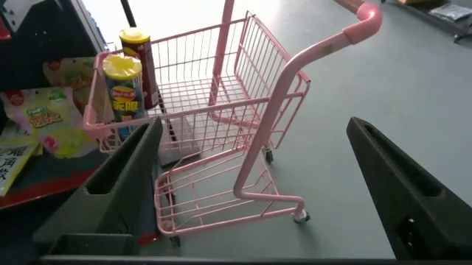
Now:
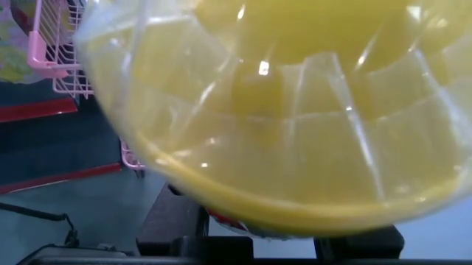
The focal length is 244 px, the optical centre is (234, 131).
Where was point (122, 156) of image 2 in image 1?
[157, 224]
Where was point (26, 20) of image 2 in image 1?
[80, 105]
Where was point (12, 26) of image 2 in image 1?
[73, 109]
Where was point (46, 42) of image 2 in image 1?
[96, 112]
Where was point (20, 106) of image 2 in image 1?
[71, 176]
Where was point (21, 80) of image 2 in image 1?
[74, 154]
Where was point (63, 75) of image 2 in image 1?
[109, 134]
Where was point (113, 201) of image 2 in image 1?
out of view
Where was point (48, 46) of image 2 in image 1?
[97, 116]
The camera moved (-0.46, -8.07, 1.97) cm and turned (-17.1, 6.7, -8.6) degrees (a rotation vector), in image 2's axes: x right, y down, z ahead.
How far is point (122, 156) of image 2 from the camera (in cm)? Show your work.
Match in image 1: (157, 224)
Lens distortion: small
With the camera's turn undone = (157, 224) rotated by (17.1, -6.7, 8.6) degrees = (122, 135)
Disparity in y = 135 - 156 = -21 px
Pixels from centre = 135 - 131 = 4 px
Depth = (focal length · move down - pixels from centre · move ahead) / disparity = (244 · (-8.07) - 4 · 1.97) / (-21) = (-1969.08 - 7.88) / (-21) = -1976.96 / (-21) = 94.1 cm
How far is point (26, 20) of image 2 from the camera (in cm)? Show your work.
Match in image 1: (80, 105)
Lens distortion: small
With the camera's turn undone = (80, 105) rotated by (17.1, -6.7, 8.6) degrees = (30, -11)
Disparity in y = -11 - 20 = -31 px
Pixels from centre = -11 - 131 = -142 px
Depth = (focal length · move down - pixels from centre · move ahead) / disparity = (244 · (-8.07) - (-142) · 1.97) / (-31) = (-1969.08 - (-279.74)) / (-31) = -1689.34 / (-31) = 54.5 cm
